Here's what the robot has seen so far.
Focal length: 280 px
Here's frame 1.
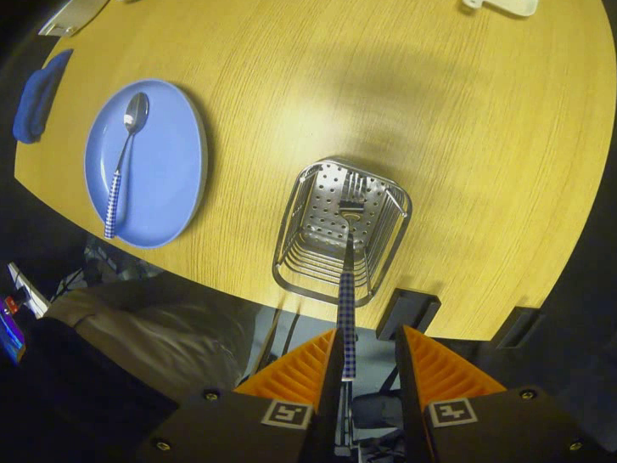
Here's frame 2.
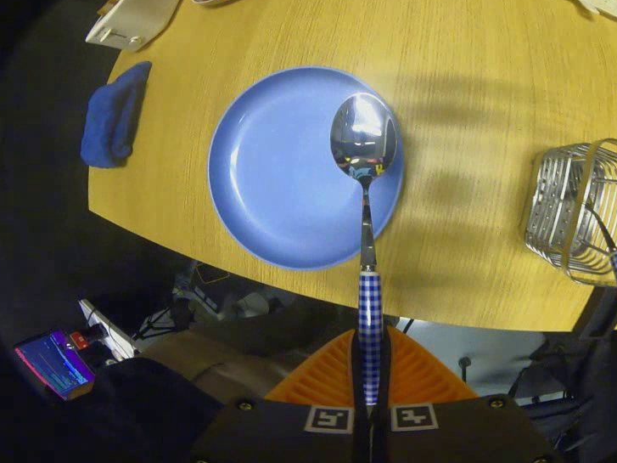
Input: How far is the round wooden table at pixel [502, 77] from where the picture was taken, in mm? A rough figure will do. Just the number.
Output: 172
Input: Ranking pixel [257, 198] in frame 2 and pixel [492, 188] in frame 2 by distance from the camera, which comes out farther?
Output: pixel [257, 198] in frame 2
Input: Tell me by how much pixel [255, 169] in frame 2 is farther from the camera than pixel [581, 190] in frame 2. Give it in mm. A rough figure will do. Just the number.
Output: 185
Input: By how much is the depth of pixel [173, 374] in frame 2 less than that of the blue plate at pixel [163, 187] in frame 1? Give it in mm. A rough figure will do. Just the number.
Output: 50
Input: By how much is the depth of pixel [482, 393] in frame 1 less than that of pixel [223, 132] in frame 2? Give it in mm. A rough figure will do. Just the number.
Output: 194
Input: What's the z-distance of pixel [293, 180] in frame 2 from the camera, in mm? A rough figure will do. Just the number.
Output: 271
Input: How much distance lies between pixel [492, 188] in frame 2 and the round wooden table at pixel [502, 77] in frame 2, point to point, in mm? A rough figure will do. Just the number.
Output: 127
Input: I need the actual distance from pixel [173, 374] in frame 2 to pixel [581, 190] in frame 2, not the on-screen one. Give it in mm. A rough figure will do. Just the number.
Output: 399
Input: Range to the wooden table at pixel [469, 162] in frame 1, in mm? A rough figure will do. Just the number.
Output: 231
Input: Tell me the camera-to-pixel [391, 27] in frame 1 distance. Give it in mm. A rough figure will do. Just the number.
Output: 200
